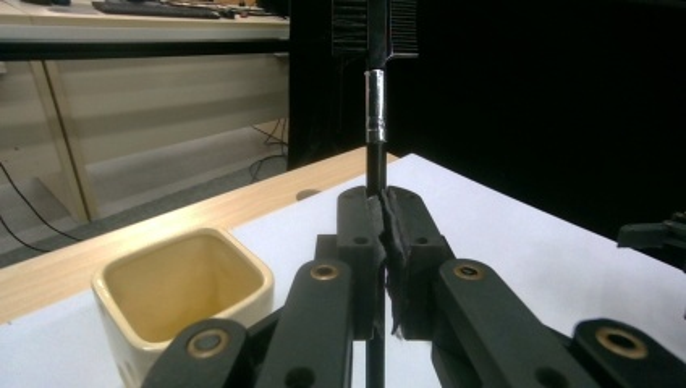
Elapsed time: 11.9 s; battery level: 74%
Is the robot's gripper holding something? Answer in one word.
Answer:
Yes
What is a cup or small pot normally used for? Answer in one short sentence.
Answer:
It is normally used for holding drinks or small items.
Tell me the distance between the camera and the cup at (186, 286). (in metres) Just the number.
Answer:
0.25
Could you tell me how far apart the point at (172, 143) and the cup at (186, 286) really are? (in metres) Just the number.
Answer:
1.41
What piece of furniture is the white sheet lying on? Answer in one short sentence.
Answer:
The white sheet is lying on a wooden table.
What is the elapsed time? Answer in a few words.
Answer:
11.9 seconds
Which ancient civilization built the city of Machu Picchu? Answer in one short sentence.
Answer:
Machu Picchu was built by the Inca civilization.
